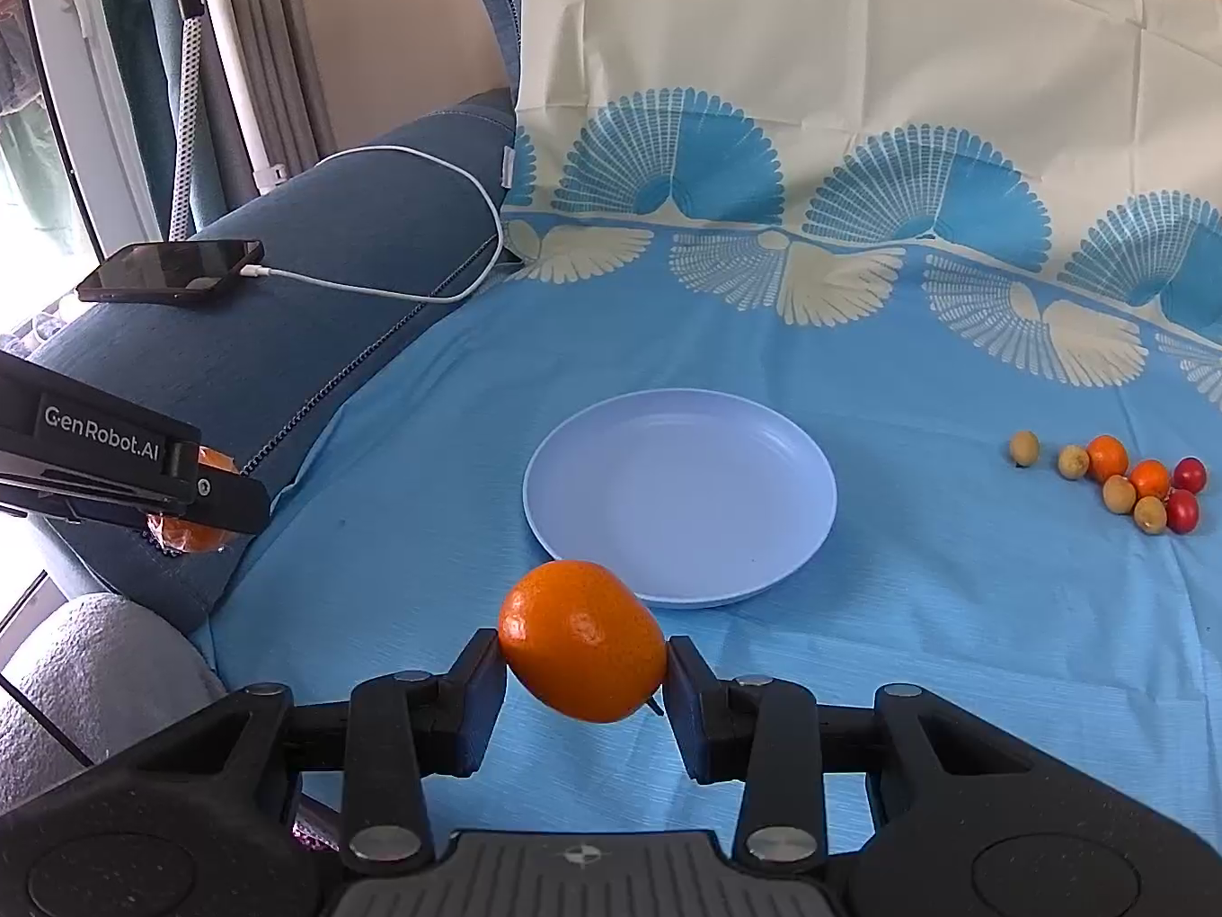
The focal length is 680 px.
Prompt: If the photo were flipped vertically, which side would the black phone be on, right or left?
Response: left

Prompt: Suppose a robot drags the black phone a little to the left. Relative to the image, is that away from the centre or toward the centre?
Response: away from the centre

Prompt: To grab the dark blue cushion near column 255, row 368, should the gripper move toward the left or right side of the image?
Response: left

